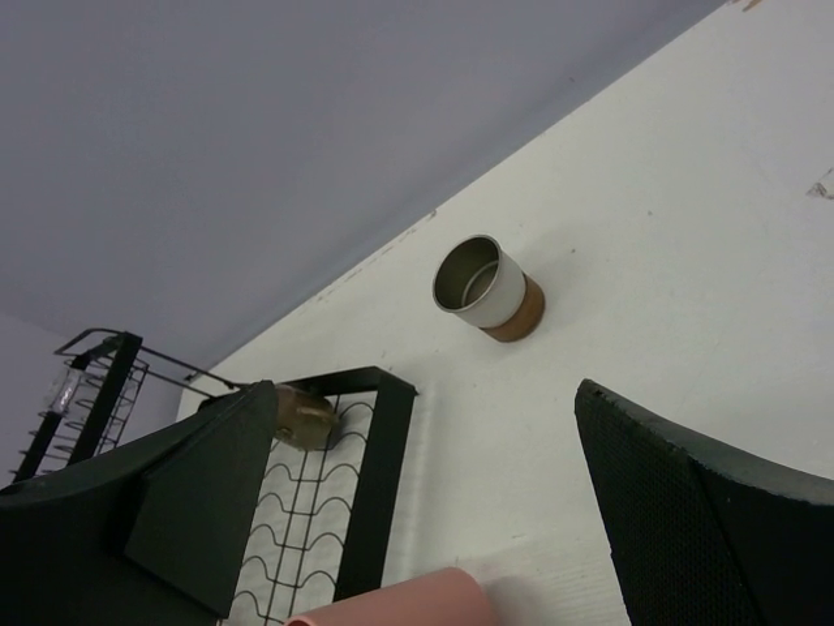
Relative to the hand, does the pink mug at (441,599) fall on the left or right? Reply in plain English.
The lateral correction needed for the pink mug at (441,599) is to the right.
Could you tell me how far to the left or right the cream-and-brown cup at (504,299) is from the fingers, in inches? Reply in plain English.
The lateral shift required before the jaws line up with the cream-and-brown cup at (504,299) is 2.7 inches right.
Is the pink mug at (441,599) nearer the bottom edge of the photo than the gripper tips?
Yes.
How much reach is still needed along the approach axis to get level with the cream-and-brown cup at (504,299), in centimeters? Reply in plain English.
In the pointing direction, the distance still to close between the jaws and the cream-and-brown cup at (504,299) is 21.7 centimeters.
